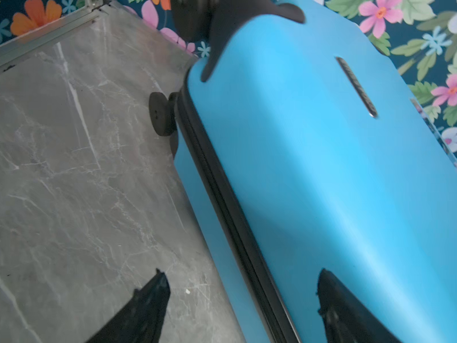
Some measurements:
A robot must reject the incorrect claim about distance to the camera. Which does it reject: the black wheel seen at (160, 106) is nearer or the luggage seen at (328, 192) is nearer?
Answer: the black wheel is nearer
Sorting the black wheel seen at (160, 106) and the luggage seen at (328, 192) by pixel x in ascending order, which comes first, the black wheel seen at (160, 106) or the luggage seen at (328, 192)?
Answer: the black wheel
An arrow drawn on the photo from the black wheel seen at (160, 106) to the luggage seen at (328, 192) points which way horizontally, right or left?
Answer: right
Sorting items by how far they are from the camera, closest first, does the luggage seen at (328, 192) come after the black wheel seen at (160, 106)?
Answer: no
